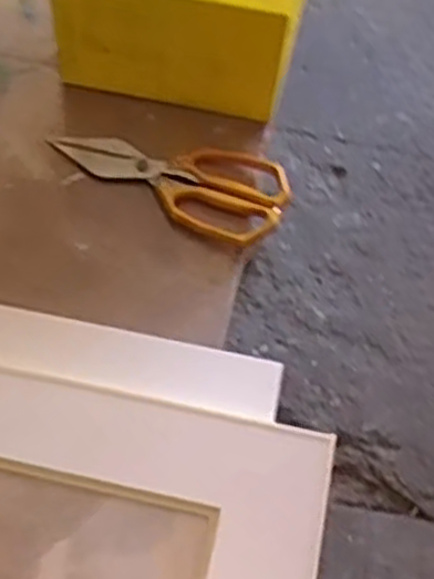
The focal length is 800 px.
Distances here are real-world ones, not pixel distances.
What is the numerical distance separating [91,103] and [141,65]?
6.2 cm

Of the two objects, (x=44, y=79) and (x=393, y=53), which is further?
(x=393, y=53)

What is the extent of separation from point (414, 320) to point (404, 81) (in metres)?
0.644

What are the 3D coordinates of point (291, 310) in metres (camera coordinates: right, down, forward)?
(0.145, 0.042, 1.573)

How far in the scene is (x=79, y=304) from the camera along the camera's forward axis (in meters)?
0.659

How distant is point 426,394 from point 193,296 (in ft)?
3.059

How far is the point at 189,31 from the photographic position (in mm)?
723

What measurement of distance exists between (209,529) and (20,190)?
34.8cm

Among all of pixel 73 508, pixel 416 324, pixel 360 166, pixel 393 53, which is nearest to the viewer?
pixel 73 508

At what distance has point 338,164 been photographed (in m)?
1.781

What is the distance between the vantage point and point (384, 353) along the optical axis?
154.2 cm

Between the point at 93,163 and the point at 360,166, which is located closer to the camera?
the point at 93,163

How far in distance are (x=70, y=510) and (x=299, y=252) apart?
114.0 cm

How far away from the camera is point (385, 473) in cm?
140.4

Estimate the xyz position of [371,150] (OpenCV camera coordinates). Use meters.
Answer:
(0.340, -0.306, 1.807)

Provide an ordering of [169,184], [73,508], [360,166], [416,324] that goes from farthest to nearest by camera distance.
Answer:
[360,166], [416,324], [169,184], [73,508]

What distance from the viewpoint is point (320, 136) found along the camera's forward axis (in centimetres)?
180.2

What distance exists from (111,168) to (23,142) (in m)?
0.090

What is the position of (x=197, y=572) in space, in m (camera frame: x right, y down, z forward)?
(-0.013, 0.194, 0.538)

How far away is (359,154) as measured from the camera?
70.90 inches

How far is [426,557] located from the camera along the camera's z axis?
1326mm

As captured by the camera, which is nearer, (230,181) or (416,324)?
(230,181)

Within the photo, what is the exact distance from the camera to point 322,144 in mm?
1797
